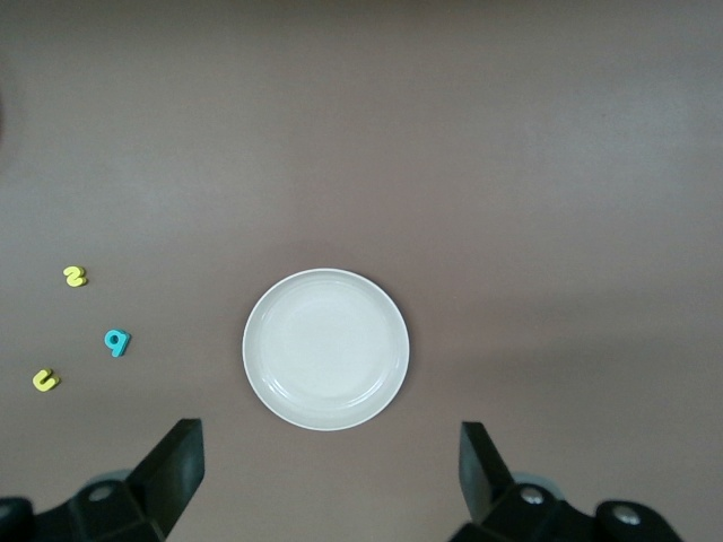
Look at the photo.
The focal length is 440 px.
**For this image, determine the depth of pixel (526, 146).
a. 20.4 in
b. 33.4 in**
a.

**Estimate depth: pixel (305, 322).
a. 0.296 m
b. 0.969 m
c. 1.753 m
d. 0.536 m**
d.

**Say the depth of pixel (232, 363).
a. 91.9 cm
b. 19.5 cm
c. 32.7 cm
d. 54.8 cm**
d.

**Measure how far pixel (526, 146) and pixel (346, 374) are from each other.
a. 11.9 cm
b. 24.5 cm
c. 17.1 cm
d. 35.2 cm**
d.

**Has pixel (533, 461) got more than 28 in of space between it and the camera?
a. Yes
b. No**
b.

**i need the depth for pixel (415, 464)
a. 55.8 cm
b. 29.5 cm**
a.

